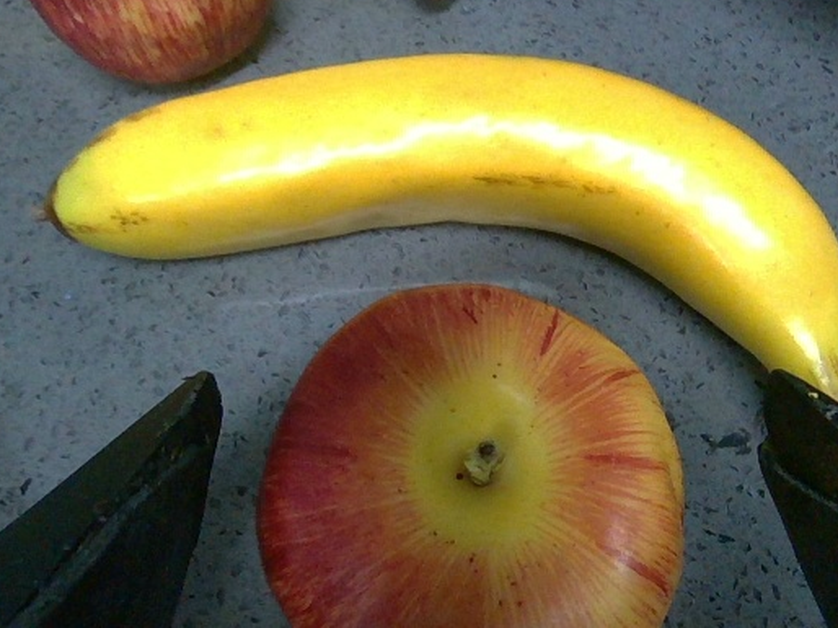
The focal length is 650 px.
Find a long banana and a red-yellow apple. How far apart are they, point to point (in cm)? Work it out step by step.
Long banana: pixel (457, 157), depth ~ 14.6 cm
Red-yellow apple: pixel (470, 464), depth ~ 9.1 cm
Difference in the image plane ~ 5.1 cm
Depth difference = 14.6 - 9.1 = 5.5 cm
Straight-line distance = sqrt(difference in the image plane**2 + depth difference**2) = sqrt(5.1**2 + 5.5**2) = 7.5 cm
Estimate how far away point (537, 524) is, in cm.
8.6
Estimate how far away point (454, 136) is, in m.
0.146
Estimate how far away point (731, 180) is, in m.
0.141
